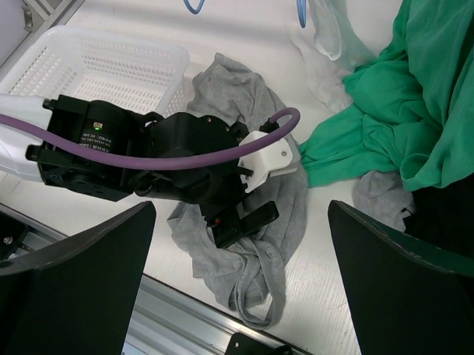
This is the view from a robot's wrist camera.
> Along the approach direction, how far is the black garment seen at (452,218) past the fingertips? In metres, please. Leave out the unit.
0.11
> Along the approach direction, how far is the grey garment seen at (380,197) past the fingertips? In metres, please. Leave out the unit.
0.17
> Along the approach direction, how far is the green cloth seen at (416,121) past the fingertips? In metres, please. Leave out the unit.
0.23
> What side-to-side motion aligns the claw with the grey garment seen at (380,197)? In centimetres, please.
21 to the right
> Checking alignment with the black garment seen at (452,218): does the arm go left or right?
right
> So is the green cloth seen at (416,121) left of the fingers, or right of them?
right
